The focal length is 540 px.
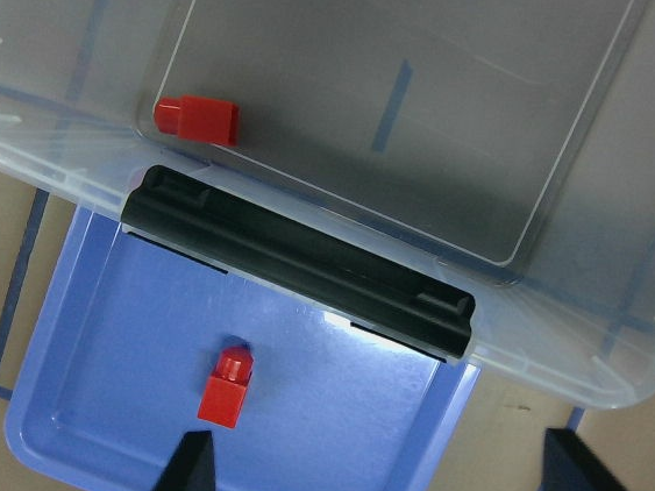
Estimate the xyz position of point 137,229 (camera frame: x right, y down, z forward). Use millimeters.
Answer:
(-96, -8, 274)

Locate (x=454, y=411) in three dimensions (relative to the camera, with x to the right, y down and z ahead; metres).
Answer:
(0.102, 0.133, 0.430)

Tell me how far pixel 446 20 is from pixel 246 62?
0.157m

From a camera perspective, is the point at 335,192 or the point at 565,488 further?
the point at 335,192

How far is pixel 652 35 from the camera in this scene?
0.408 meters

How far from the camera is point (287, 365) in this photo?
450mm

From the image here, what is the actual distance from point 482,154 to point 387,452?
261mm

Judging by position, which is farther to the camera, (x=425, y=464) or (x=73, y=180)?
(x=425, y=464)

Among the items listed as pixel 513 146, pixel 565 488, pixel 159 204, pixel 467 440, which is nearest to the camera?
pixel 565 488

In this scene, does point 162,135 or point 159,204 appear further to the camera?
point 162,135

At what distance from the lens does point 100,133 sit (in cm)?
37.4

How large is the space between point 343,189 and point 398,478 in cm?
24.7

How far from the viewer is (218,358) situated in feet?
1.478

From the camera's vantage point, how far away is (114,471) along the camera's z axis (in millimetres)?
452

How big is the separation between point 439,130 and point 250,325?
0.718 feet

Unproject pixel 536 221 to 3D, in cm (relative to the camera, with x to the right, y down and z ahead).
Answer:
(16.9, -1.9, 43.0)

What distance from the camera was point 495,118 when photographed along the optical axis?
419 mm

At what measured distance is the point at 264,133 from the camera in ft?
1.387

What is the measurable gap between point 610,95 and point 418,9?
165 mm

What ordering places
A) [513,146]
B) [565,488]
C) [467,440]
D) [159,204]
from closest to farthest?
[565,488]
[159,204]
[513,146]
[467,440]

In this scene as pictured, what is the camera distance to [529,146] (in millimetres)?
421

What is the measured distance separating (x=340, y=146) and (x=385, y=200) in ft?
0.185

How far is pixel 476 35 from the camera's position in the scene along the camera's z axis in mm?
410
